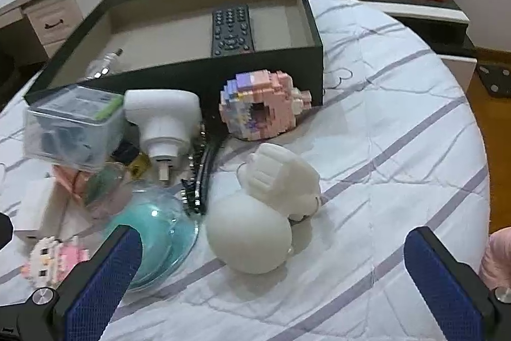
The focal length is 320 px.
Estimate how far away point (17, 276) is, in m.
0.164
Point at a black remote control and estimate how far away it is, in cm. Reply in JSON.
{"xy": [232, 38], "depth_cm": 31.3}
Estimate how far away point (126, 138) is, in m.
0.221
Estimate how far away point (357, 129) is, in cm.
23.1
